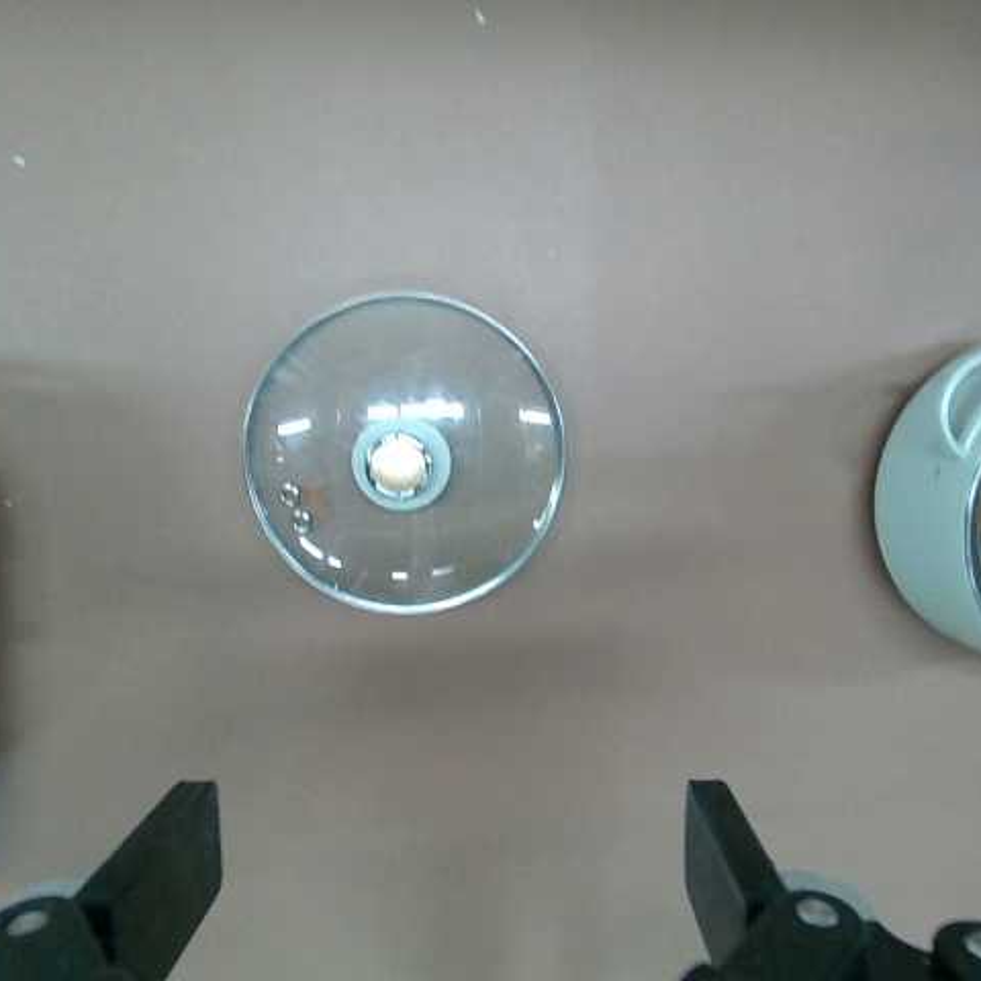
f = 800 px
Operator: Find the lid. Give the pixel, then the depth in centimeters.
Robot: (401, 479), 53.9 cm
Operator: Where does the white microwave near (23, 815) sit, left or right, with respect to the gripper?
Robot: I don't see a white microwave.
